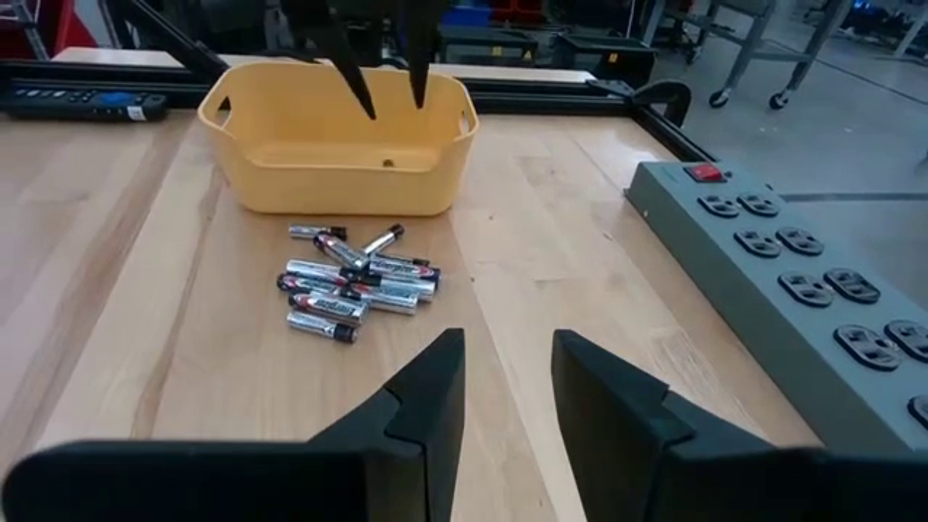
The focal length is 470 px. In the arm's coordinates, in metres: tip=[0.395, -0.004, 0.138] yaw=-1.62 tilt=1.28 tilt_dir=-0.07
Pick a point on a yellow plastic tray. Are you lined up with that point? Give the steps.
Yellow plastic tray: at (353, 154)
Spot straight below the gripper: below the picture
Error right in the picture ≈ -0.115 m
Error up in the picture ≈ 0.357 m
Picture right, in the arm's axes = (cos(yaw), sin(yaw)) = (cos(-1.62), sin(-1.62)) = (-0.049, -0.999)
Picture up, in the arm's axes = (-sin(yaw), cos(yaw)) = (0.999, -0.049)
Move = error right × picture right + error up × picture up = -0.115 × (-0.049, -0.999) + 0.357 × (0.999, -0.049) = (0.362, 0.097) m
Target = tip + move = (0.395, -0.004) + (0.362, 0.097) = (0.757, 0.093) m
Distance to move = √(0.362² + 0.097²) = 0.375 m
Lined up (within 0.02 m)? 0.375 ≥ 0.02, so no
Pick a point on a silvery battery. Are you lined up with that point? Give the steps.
Silvery battery: at (345, 311)
Spot straight below the gripper: below the picture
Error right in the picture ≈ -0.077 m
Error up in the picture ≈ 0.138 m
Picture right, in the arm's axes = (cos(yaw), sin(yaw)) = (cos(-1.62), sin(-1.62)) = (-0.049, -0.999)
Picture up, in the arm's axes = (-sin(yaw), cos(yaw)) = (0.999, -0.049)
Move = error right × picture right + error up × picture up = -0.077 × (-0.049, -0.999) + 0.138 × (0.999, -0.049) = (0.142, 0.070) m
Target = tip + move = (0.395, -0.004) + (0.142, 0.070) = (0.537, 0.066) m
Distance to move = √(0.142² + 0.070²) = 0.158 m
Lined up (within 0.02 m)? 0.158 ≥ 0.02, so no
